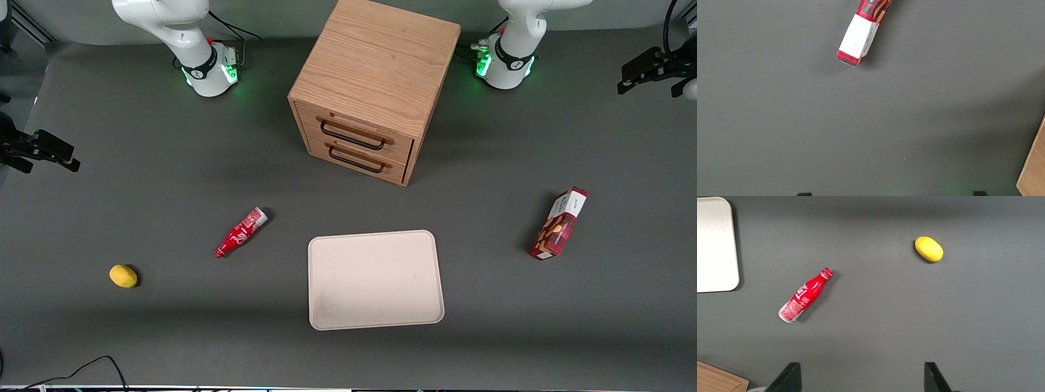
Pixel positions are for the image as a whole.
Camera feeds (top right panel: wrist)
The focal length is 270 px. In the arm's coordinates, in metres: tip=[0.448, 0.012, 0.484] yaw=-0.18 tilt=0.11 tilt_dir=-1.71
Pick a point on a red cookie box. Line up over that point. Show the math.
Red cookie box: pixel (871, 8)
Going straight down, the gripper lands at: (903, 72)
Error right in the picture ≈ -0.052 m
Error up in the picture ≈ 0.132 m
Picture right, in the arm's axes = (cos(yaw), sin(yaw)) = (cos(-0.18), sin(-0.18)) = (0.984, -0.179)
Picture up, in the arm's axes = (-sin(yaw), cos(yaw)) = (0.179, 0.984)
Move = error right × picture right + error up × picture up = -0.052 × (0.984, -0.179) + 0.132 × (0.179, 0.984) = (-0.028, 0.139) m
New position = tip + move = (0.448, 0.012) + (-0.028, 0.139) = (0.420, 0.151) m
Distance to move = √((-0.028)² + 0.139²) = 0.142 m
Lined up before the move (within 0.02 m)? 0.142 ≥ 0.02, so no
